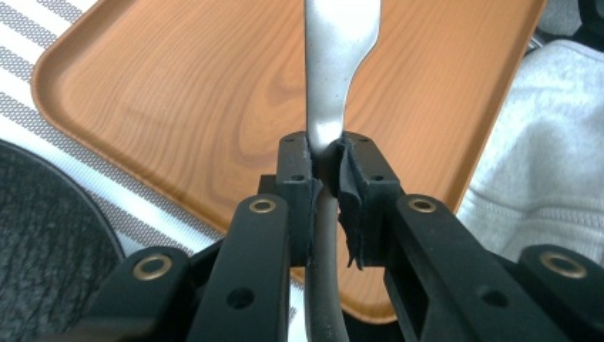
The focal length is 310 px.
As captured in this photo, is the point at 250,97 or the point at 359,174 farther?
the point at 250,97

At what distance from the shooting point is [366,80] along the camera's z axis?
23.2 cm

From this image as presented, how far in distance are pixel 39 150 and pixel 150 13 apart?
0.11m

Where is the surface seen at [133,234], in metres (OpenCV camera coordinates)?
(-0.098, 0.037, 0.179)

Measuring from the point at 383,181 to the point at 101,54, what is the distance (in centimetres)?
19.7

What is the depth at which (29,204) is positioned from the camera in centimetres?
15.6

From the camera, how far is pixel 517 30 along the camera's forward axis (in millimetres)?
280

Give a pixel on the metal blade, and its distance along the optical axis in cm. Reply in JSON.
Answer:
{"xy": [339, 49], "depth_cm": 9.5}

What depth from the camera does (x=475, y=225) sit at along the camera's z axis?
0.891 feet

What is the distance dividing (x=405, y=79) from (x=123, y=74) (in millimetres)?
199

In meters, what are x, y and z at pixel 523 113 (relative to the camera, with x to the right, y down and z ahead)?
(0.208, -0.055, 0.289)

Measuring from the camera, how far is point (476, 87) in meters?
0.26

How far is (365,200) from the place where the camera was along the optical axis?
3.10 inches

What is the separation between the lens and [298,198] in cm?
8.2

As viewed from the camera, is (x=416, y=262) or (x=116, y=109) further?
(x=116, y=109)

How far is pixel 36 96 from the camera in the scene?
0.547ft

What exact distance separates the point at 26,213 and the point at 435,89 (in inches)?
10.89

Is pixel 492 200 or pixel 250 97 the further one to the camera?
pixel 492 200
